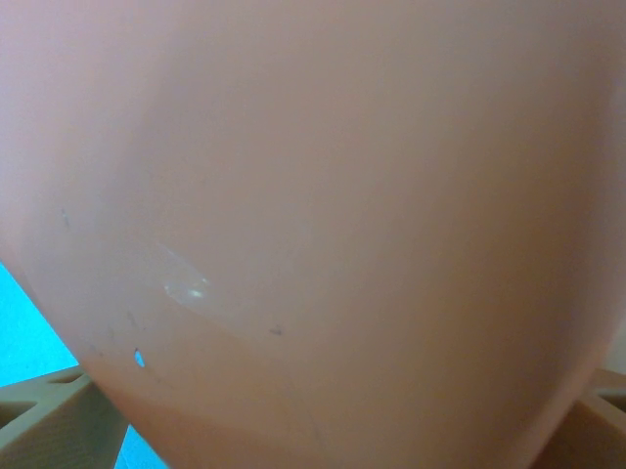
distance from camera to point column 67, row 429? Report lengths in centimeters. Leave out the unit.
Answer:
7.1
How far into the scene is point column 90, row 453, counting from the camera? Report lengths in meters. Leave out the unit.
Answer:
0.077
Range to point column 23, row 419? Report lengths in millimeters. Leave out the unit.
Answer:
65
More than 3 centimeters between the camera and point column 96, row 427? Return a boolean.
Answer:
True
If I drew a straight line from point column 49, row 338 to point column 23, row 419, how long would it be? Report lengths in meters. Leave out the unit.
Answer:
0.194
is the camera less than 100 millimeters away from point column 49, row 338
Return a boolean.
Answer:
False
